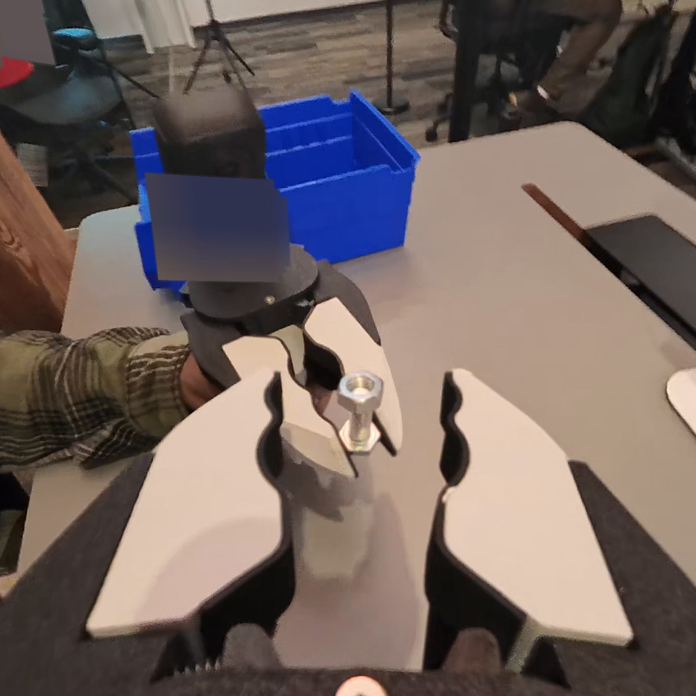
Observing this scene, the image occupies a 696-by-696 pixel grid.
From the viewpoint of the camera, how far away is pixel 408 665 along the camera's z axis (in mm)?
237

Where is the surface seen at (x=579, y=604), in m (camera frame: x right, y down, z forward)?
(0.034, 0.038, 0.058)

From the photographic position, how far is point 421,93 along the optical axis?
3.06 metres

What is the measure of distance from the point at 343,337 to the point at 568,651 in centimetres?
18.2

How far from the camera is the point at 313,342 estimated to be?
0.734 ft

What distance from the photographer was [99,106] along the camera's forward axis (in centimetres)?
206.0

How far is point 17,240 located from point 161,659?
2.609ft

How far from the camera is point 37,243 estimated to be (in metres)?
0.74

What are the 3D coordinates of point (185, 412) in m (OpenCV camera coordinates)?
(-0.109, 0.048, 0.298)

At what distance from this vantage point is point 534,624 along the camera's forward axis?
0.06m

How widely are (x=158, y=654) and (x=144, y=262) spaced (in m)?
0.43

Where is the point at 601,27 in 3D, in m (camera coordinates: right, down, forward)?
(1.121, -1.362, 2.093)

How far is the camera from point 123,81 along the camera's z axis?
11.718 ft

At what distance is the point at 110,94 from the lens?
2.15m

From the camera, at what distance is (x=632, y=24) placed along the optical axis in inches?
145.84

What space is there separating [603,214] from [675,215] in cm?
8.1
